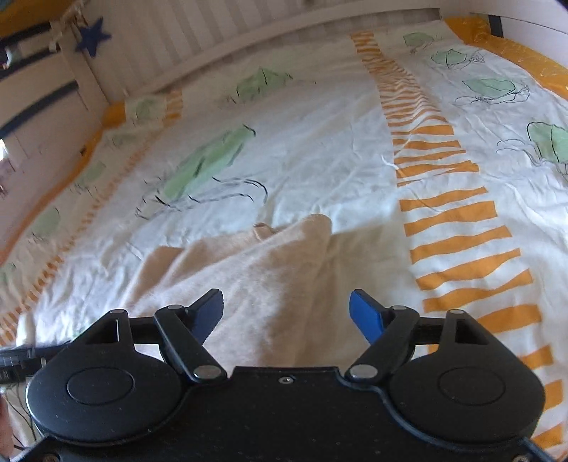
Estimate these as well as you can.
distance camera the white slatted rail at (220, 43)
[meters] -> 0.923 m
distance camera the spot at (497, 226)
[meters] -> 0.174 m
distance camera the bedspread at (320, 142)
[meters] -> 0.387 m
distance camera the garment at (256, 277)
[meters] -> 0.193 m
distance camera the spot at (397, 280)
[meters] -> 0.185 m
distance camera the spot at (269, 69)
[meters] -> 0.874 m
